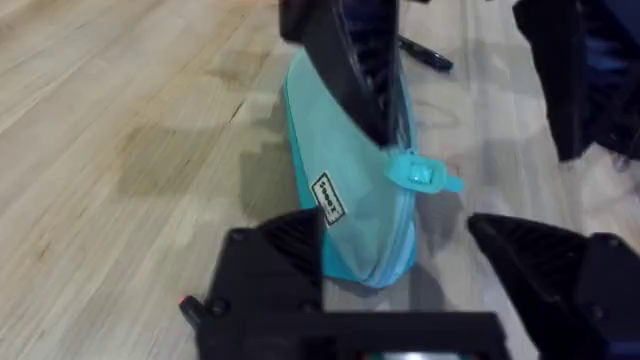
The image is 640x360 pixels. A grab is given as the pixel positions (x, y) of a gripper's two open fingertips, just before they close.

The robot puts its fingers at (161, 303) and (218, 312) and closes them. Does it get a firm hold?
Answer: Yes

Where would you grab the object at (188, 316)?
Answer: [[161, 307], [216, 314]]

